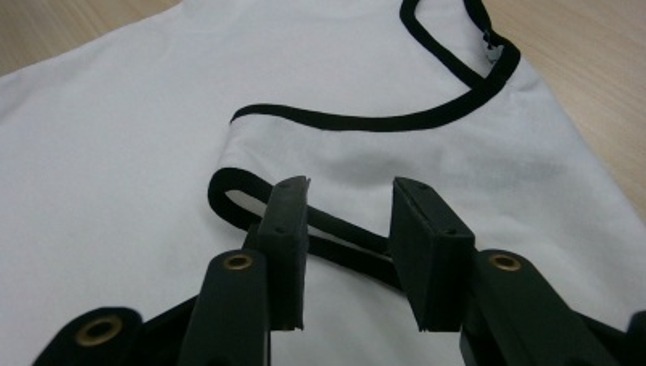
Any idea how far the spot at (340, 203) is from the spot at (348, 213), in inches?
0.2

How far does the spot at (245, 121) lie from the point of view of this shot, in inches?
6.5

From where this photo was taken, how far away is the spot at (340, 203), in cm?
14.9

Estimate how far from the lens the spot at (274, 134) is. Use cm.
16.2

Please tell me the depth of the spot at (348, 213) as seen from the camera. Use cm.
14.7

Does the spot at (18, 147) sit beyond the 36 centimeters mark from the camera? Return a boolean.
false

